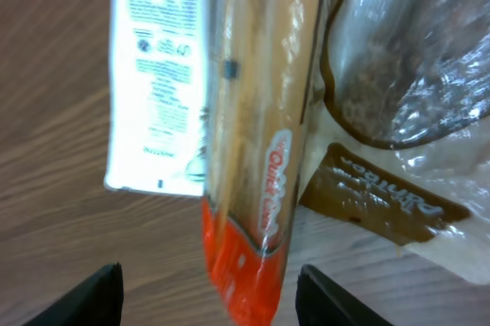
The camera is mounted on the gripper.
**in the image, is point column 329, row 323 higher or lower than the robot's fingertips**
lower

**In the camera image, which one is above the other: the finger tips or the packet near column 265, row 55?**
the packet near column 265, row 55

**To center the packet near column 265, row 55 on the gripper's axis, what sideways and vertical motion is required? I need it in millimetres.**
22 right, then 62 up

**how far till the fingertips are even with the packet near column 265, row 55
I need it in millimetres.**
59

